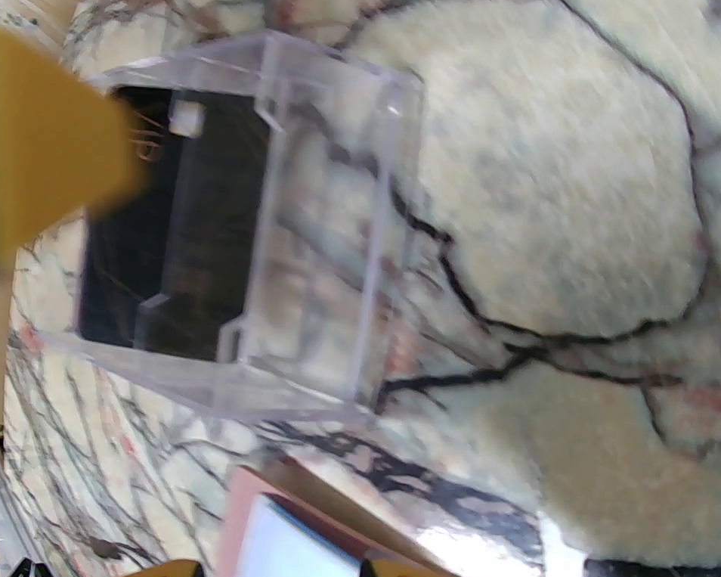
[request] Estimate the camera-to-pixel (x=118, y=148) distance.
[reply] 7.8 cm
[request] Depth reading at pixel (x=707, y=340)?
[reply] 9.3 cm
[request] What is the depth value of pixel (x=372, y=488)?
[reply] 14.6 cm
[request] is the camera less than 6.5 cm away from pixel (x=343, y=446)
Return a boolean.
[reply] false
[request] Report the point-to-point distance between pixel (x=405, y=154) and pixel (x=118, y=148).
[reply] 9.0 cm
